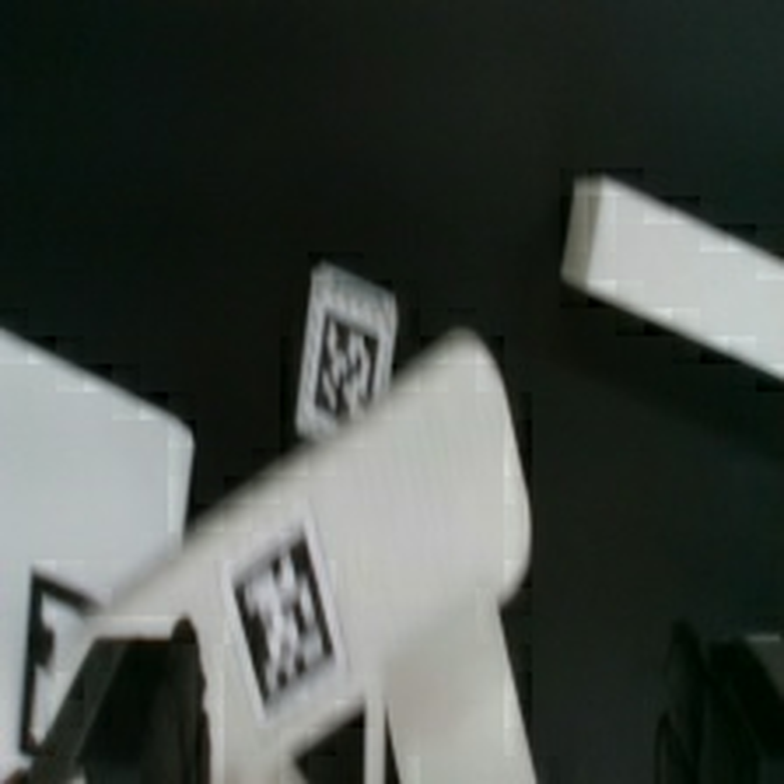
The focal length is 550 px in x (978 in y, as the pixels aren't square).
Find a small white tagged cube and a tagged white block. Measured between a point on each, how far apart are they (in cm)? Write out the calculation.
Small white tagged cube: pixel (351, 323), depth: about 19.4 cm
Tagged white block: pixel (638, 253), depth: about 19.1 cm
Difference in the image plane: about 10.0 cm
Depth difference = 19.4 - 19.1 = 0.3 cm
Distance = sqrt(difference in the image plane^2 + depth difference^2) = sqrt(10.0^2 + 0.3^2) = 10.0 cm
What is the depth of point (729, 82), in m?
0.216
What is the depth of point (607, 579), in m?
0.236
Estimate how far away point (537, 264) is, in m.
0.222
